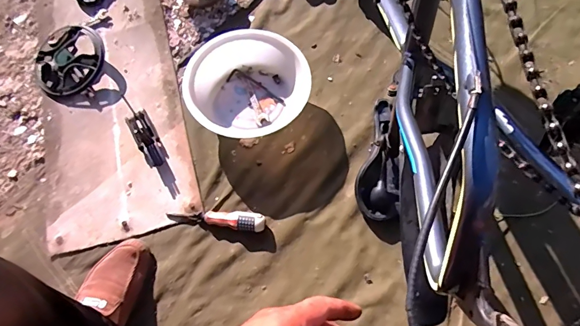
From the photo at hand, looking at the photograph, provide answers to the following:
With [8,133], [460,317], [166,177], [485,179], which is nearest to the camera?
[485,179]

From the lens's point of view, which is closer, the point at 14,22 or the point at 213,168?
the point at 213,168

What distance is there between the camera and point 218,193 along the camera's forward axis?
2.558 ft

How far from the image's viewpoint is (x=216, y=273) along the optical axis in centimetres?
72.6

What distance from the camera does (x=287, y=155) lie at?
31.51 inches

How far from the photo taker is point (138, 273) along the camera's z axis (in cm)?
70.7

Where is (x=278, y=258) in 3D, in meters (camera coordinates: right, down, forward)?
(-0.022, 0.180, 0.735)

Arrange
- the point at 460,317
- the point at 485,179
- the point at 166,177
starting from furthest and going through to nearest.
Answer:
the point at 166,177, the point at 460,317, the point at 485,179

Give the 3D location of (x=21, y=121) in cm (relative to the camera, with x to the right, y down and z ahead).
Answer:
(-60.5, -9.5, 87.8)

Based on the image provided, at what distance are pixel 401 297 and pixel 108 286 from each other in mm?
517

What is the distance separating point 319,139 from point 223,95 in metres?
0.228

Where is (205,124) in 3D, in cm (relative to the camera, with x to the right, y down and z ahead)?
(-17.7, -8.0, 81.1)

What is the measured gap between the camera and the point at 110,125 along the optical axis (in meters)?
0.848

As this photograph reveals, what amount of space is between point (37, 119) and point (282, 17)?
60.0 centimetres

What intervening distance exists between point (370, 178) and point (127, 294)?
48.4cm

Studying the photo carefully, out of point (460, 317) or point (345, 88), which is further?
point (345, 88)

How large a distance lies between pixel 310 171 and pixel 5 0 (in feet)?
2.822

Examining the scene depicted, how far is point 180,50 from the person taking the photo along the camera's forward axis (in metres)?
0.901

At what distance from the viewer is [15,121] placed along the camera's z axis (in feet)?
2.888

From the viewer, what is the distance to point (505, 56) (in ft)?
2.840

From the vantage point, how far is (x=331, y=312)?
335mm

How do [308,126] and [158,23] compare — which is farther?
[158,23]

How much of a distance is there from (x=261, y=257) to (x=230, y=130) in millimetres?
268
